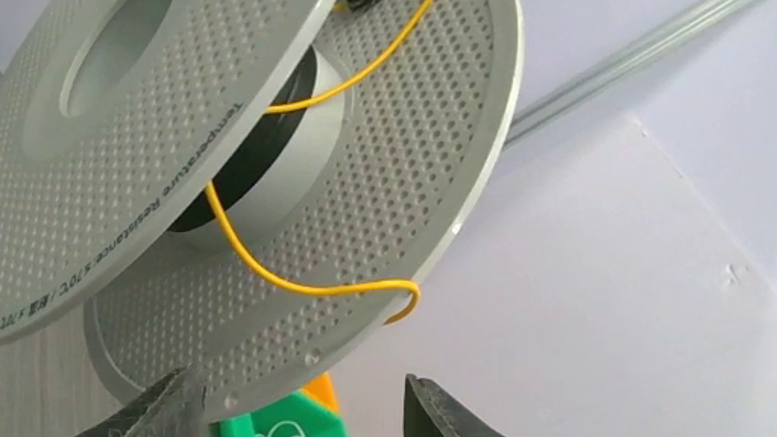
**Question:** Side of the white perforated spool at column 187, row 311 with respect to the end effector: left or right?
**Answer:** Left.

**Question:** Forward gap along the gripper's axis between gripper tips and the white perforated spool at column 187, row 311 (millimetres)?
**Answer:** 51 millimetres.

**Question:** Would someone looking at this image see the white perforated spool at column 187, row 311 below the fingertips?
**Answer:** No.

